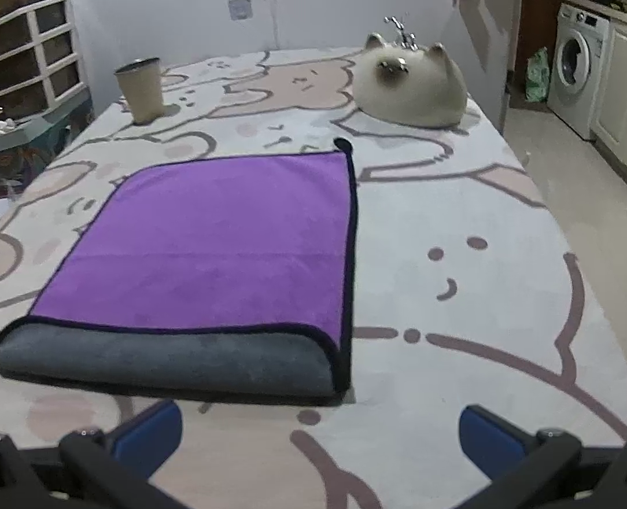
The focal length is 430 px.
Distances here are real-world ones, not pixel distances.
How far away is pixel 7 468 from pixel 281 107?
0.67 m

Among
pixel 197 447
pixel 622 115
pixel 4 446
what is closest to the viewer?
pixel 4 446

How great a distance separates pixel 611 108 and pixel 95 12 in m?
2.52

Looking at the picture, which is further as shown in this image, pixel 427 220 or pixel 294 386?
pixel 427 220

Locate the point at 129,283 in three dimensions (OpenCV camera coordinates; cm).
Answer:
(-16.6, 2.3, 36.3)

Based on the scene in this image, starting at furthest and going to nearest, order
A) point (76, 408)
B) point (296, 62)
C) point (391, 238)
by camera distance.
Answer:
1. point (296, 62)
2. point (391, 238)
3. point (76, 408)

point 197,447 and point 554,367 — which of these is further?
point 554,367

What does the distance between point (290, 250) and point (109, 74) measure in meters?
1.02

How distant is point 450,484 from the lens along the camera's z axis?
21.4 centimetres

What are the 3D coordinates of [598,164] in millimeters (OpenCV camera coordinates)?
(1625, -572, 2053)

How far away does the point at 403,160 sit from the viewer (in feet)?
1.67

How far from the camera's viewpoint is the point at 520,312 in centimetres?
31.2

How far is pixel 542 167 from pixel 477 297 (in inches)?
79.82

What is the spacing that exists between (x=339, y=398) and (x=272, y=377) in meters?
0.05

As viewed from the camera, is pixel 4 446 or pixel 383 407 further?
pixel 383 407

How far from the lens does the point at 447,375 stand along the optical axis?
10.80 inches

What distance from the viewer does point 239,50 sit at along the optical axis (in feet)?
3.35

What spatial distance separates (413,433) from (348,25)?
994 millimetres

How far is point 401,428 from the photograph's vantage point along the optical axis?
24.7 centimetres

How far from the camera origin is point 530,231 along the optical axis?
39.1 centimetres

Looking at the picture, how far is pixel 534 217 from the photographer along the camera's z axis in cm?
41.0

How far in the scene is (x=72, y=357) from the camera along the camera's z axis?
0.28 meters

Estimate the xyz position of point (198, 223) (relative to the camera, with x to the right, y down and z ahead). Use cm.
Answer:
(-11.6, -3.3, 42.5)
